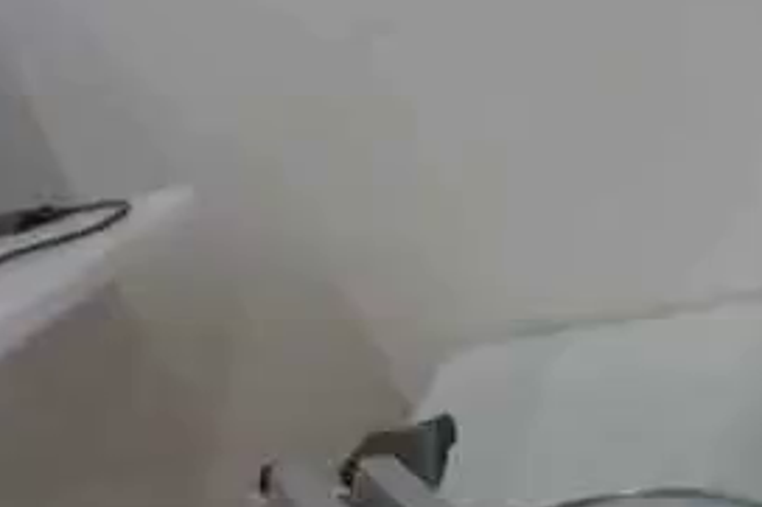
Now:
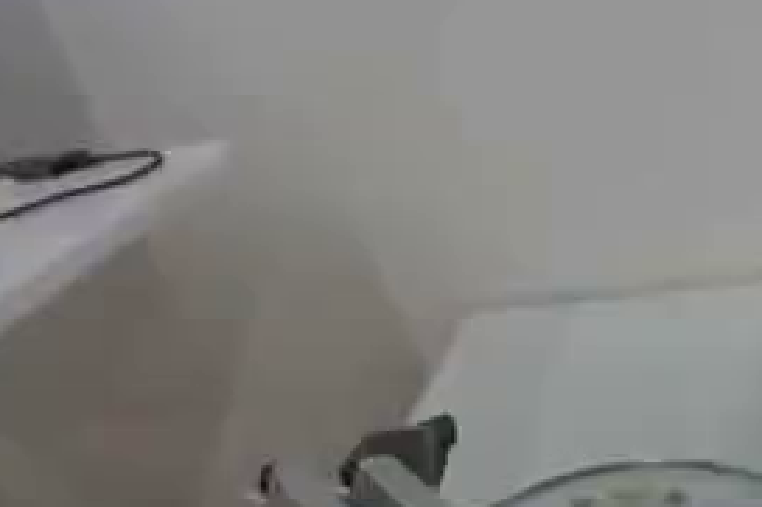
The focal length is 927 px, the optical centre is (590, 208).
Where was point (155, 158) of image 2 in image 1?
[123, 207]
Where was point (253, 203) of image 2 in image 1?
[228, 249]
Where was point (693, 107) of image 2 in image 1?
[665, 130]
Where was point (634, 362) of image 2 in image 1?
[618, 391]
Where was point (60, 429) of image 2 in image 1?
[42, 491]
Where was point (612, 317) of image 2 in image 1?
[595, 347]
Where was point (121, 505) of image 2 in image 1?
out of view
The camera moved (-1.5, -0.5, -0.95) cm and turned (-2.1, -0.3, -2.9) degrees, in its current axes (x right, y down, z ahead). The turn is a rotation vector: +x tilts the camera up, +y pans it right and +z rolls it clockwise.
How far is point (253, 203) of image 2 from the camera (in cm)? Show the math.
In image 1: (228, 249)
Lens distortion: small
Without the rotation = (228, 249) rotated by (2.1, 0.3, 2.9) degrees = (233, 197)
Parallax in x = 233 - 253 = -20 px
Pixels from centre = 233 - 590 = -357 px
Depth = (focal length * move right - pixels from centre * move ahead) / parallax = (927 * (-1.5) - (-357) * (-0.95)) / (-20) = (-1390.5 - 339.15) / (-20) = -1729.65 / (-20) = 86.5 cm
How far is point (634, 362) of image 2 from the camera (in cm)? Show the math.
In image 1: (618, 391)
Lens distortion: small
Without the rotation = (618, 391) rotated by (2.1, 0.3, 2.9) degrees = (614, 357)
Parallax in x = 614 - 634 = -20 px
Pixels from centre = 614 - 590 = 24 px
Depth = (focal length * move right - pixels from centre * move ahead) / parallax = (927 * (-1.5) - 24 * (-0.95)) / (-20) = (-1390.5 - (-22.8)) / (-20) = -1367.7 / (-20) = 68.4 cm
